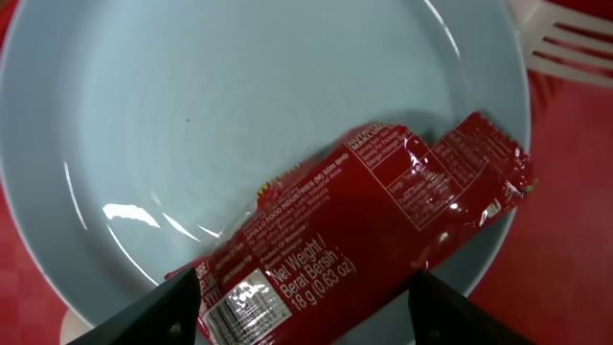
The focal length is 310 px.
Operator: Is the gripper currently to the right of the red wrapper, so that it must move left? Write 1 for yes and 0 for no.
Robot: 0
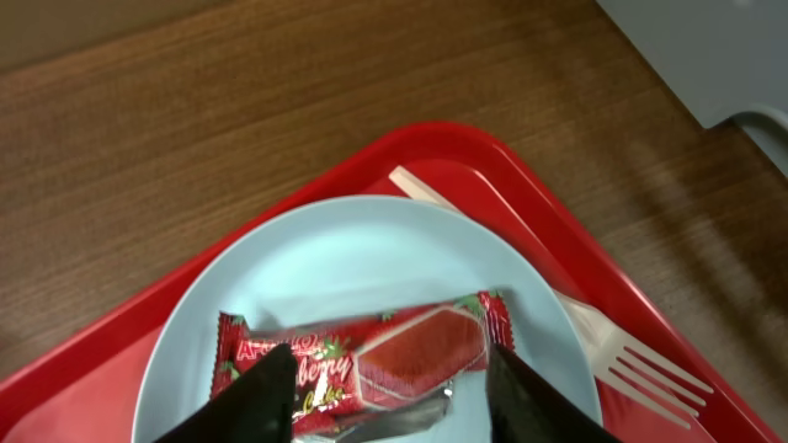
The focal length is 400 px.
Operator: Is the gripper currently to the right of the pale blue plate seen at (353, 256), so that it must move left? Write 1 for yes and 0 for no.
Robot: 1
